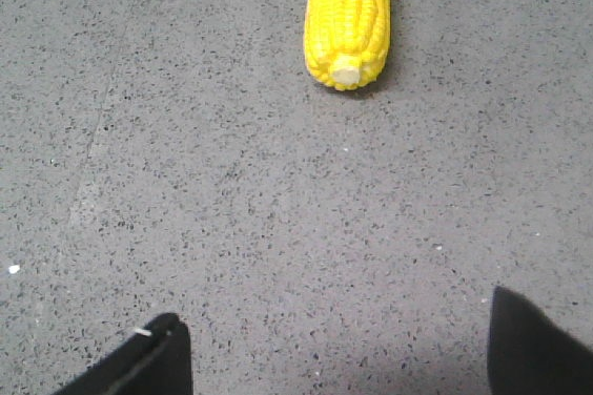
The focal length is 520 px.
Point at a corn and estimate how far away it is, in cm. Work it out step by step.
Position in the image: (347, 23)
Edge pixels: (305, 27), (389, 27)
Size in pixels = 389 - 305 = 84 px
Real size ~ 4.9 cm
Depth = focal length * real size / size in pixels = 520 * 4.9 / 84 = 30.3 cm
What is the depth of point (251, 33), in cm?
34.6
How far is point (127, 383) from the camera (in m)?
0.085
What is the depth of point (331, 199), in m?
0.287
